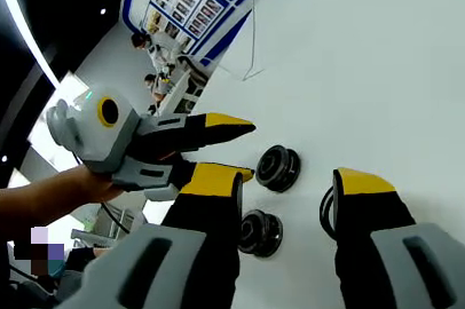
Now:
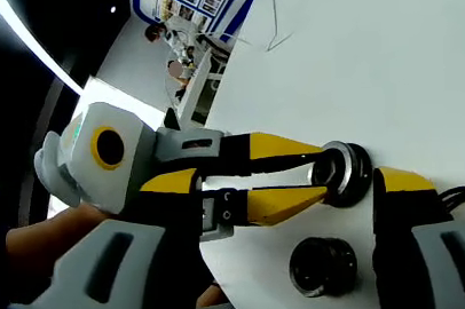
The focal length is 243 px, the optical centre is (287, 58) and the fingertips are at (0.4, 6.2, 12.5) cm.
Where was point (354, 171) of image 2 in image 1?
[285, 166]
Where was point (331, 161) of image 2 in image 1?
[272, 157]
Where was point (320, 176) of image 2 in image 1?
[263, 167]
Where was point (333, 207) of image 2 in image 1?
[270, 190]
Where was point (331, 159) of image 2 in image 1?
[273, 156]
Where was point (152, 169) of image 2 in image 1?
[134, 139]
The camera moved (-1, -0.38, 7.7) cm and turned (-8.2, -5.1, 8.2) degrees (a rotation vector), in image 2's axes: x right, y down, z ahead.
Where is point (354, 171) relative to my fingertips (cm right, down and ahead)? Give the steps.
In image 1: (285, 166)
Lens distortion: noticeable, but triangulation still works here
Without the rotation = (285, 166) rotated by (8.2, 5.1, -8.2) degrees = (319, 125)
Shift in y = 125 - 171 = -46 px
Pixels from centre = 125 - 58 = 67 px
Depth = (focal length · move down - pixels from centre · move ahead) / shift = (243 · (-0.38) - 67 · 7.7) / (-46) = (-92.34 - 515.9) / (-46) = -608.24 / (-46) = 13.2 cm
Right of the camera ≈ 4.0 cm
Down from the camera ≈ 6.9 cm
From the fingertips = (right, down, depth) - fingertips = (4.0, 6.9, 13.2) - (0.4, 6.2, 12.5) = (3.6, 0.7, 0.7) cm
If I closed now, would that point be between the fingertips? maybe
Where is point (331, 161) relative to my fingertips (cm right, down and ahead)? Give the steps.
In image 1: (272, 157)
Lens distortion: small
Without the rotation = (272, 157) rotated by (8.2, 5.1, -8.2) degrees = (305, 118)
Shift in y = 118 - 161 = -43 px
Pixels from centre = 118 - 58 = 60 px
Depth = (focal length · move down - pixels from centre · move ahead) / shift = (243 · (-0.38) - 60 · 7.7) / (-43) = (-92.34 - 462) / (-43) = -554.34 / (-43) = 12.9 cm
Right of the camera ≈ 2.5 cm
Down from the camera ≈ 6.0 cm
From the fingertips = (right, down, depth) - fingertips = (2.5, 6.0, 12.9) - (0.4, 6.2, 12.5) = (2.1, -0.2, 0.4) cm
If I closed now, would that point be between the fingertips? maybe
